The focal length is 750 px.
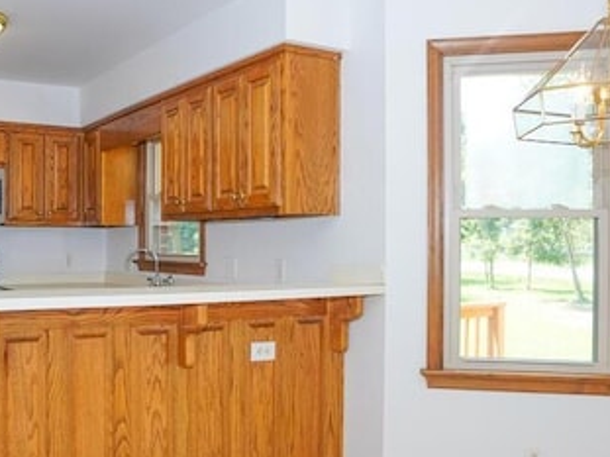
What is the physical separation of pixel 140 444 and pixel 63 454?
326 mm

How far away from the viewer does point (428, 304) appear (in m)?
3.40

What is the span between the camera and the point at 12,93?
5597 millimetres

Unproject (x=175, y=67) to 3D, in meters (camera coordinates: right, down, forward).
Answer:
(-0.77, -0.94, 4.38)

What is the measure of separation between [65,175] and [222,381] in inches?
123

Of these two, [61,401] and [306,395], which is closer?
[61,401]

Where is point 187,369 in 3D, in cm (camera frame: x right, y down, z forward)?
(-50, 60, 313)

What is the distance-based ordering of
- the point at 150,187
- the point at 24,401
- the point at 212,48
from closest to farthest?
1. the point at 24,401
2. the point at 212,48
3. the point at 150,187

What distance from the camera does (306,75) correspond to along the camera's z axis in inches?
140

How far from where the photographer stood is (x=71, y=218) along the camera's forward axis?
5738 mm

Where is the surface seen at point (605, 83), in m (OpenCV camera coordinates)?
(0.63, -0.31, 1.67)

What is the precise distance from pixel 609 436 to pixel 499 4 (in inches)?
74.6

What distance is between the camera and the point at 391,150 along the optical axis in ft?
11.2

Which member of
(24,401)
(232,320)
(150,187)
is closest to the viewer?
(24,401)

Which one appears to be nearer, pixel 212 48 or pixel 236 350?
pixel 236 350

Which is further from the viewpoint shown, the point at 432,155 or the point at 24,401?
the point at 432,155

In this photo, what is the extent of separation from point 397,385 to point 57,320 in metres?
1.53

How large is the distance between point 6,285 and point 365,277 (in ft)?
11.2

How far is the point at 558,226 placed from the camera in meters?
3.39

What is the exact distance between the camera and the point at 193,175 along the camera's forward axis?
4127 mm

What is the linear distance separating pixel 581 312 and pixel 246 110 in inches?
70.2

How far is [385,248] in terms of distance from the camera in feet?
11.3

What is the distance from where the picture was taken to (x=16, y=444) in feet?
8.82
